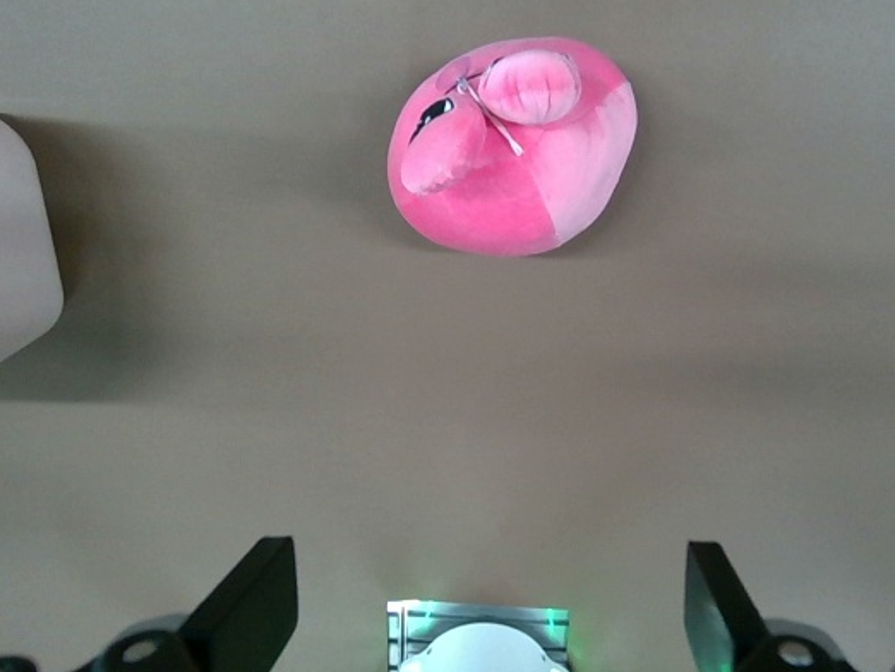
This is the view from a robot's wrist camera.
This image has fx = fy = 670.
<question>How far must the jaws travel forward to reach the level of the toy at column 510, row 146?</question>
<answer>about 24.2 cm</answer>
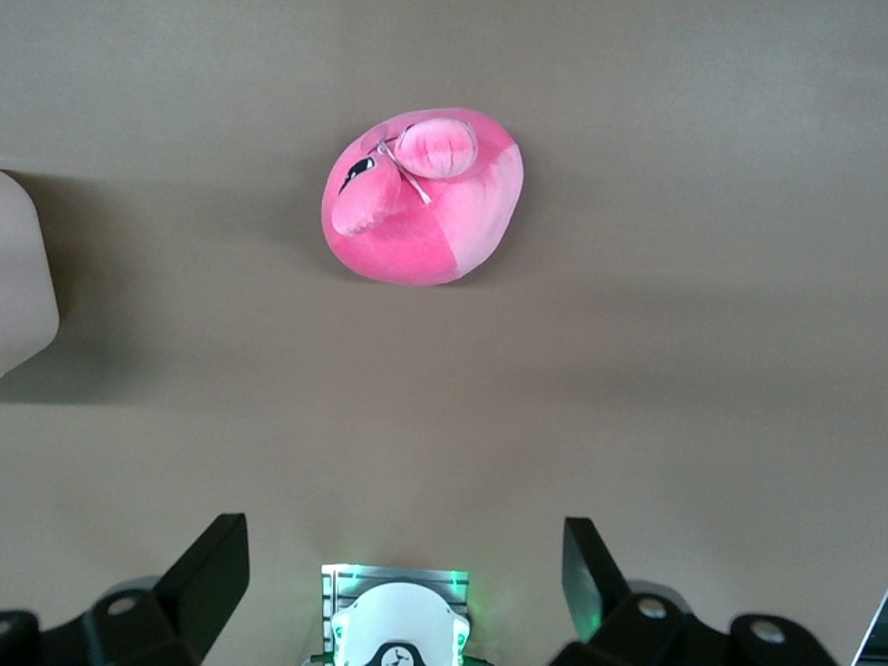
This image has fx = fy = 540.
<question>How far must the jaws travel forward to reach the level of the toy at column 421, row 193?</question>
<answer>about 24.0 cm</answer>
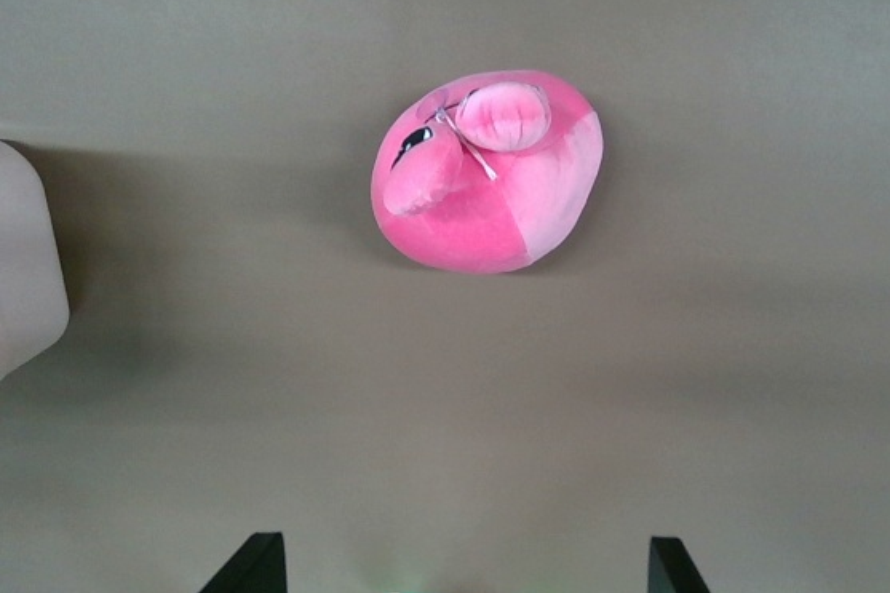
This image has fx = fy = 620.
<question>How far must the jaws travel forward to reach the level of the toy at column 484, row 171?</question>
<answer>about 24.4 cm</answer>
